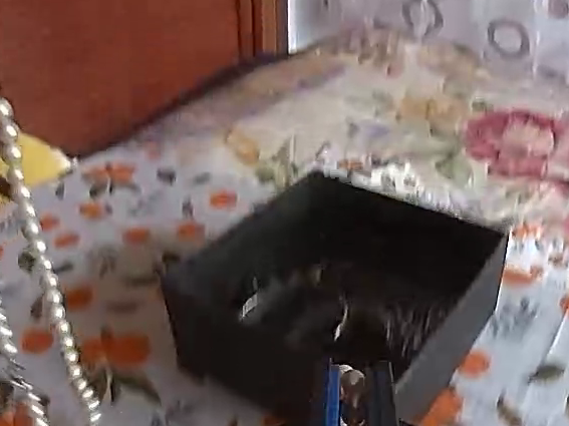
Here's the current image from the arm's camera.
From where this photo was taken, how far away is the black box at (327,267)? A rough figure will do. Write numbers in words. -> fourteen inches
